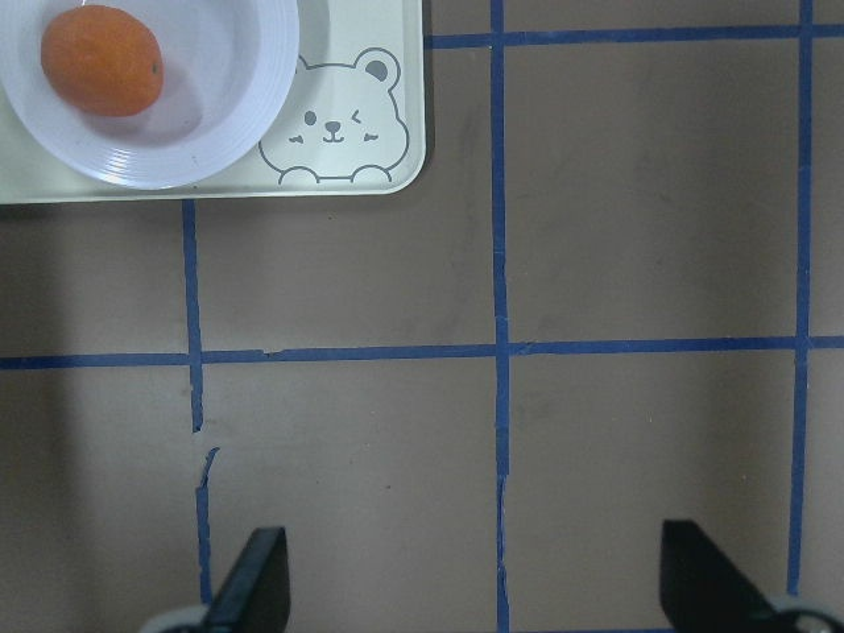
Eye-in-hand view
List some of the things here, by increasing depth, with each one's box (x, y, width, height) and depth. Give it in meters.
1. orange fruit: [41, 4, 123, 112], 0.405 m
2. white bowl: [0, 0, 299, 190], 0.464 m
3. white bear tray: [0, 0, 426, 203], 0.467 m

